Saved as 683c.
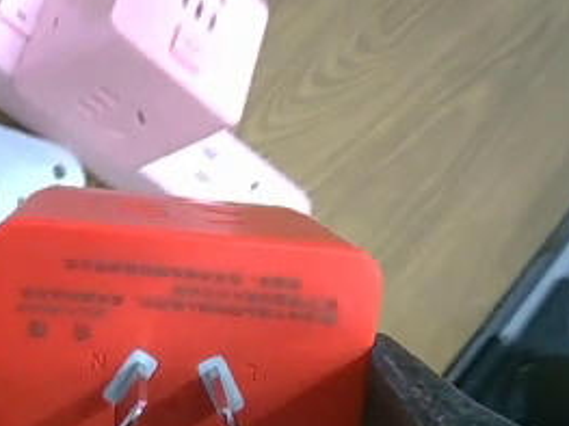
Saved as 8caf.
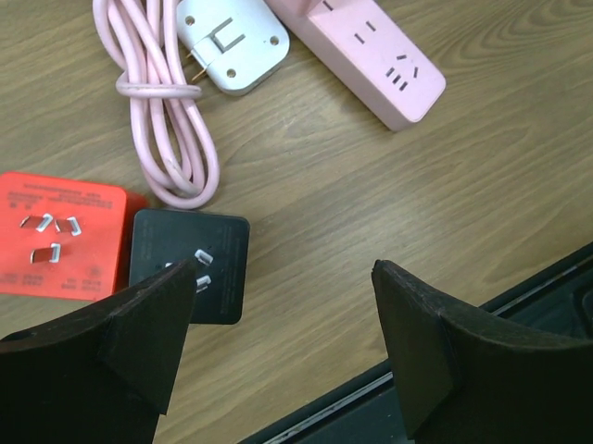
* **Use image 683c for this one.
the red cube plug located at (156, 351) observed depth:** 12.1 centimeters.
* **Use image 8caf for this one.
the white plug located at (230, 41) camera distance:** 22.7 centimeters.
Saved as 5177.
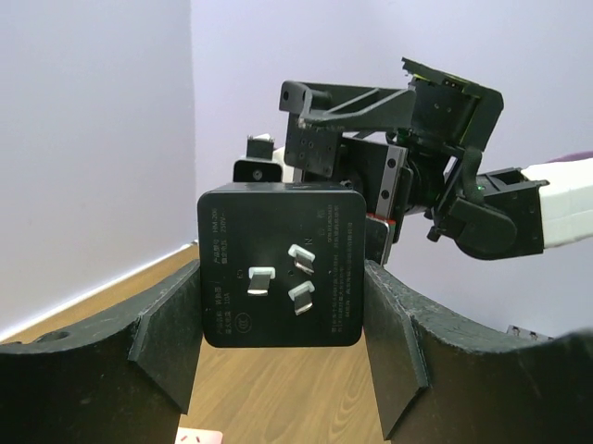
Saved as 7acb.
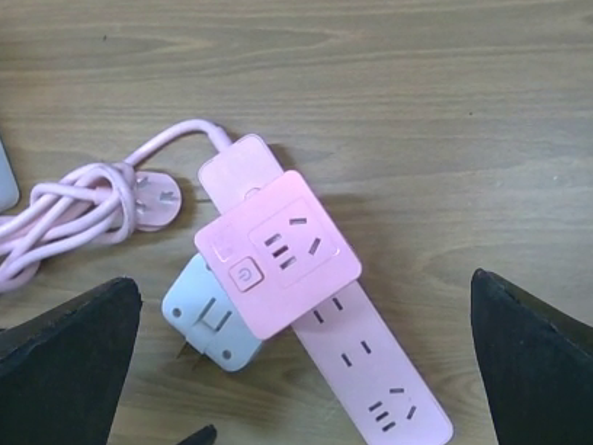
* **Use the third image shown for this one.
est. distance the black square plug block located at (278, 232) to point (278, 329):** 3.5 centimeters.
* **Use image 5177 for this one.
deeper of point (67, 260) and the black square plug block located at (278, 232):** Point (67, 260).
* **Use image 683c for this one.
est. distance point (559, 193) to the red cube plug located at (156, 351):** 54.2 centimeters.
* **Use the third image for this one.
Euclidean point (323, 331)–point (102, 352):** 7.6 centimeters.
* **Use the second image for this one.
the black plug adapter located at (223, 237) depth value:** 18.6 centimeters.
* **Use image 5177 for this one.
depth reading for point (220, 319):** 12.7 centimeters.
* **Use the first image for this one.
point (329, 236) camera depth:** 13.7 centimeters.
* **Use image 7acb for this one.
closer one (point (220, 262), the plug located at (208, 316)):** Point (220, 262).
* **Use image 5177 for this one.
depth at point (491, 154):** 60.3 centimeters.
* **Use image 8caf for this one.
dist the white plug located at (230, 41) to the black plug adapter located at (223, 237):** 12.9 centimeters.
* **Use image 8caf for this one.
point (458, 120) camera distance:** 27.7 centimeters.
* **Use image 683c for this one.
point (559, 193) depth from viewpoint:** 61.9 centimeters.
